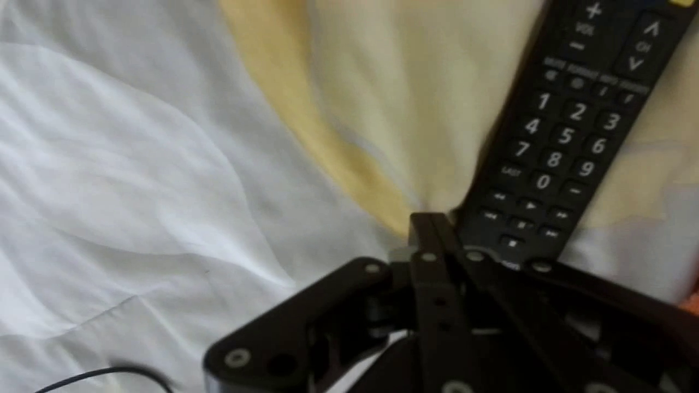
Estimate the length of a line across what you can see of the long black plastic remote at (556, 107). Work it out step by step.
Physical size ≈ 5.1 cm
Edges: (515, 85), (621, 144)
Size in the image = √((621 - 515)² + (144 - 85)²) = 121 px
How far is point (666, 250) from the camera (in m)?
0.189
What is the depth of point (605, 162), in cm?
17.1
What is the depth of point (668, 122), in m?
0.172
